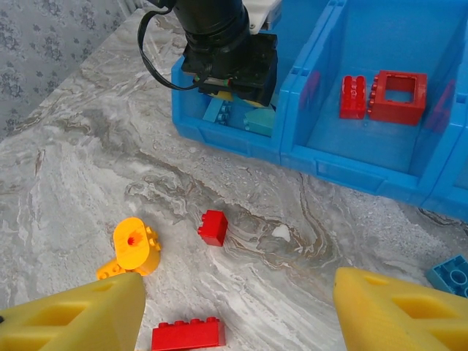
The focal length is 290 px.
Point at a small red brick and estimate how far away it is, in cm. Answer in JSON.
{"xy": [213, 227], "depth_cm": 31.3}
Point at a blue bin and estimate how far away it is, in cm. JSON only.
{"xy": [241, 139], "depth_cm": 34.3}
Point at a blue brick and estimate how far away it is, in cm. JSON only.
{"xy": [449, 273], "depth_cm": 25.8}
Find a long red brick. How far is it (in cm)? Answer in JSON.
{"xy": [186, 335], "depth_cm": 26.0}
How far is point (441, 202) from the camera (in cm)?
26.7
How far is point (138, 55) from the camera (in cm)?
57.6
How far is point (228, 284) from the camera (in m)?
0.308
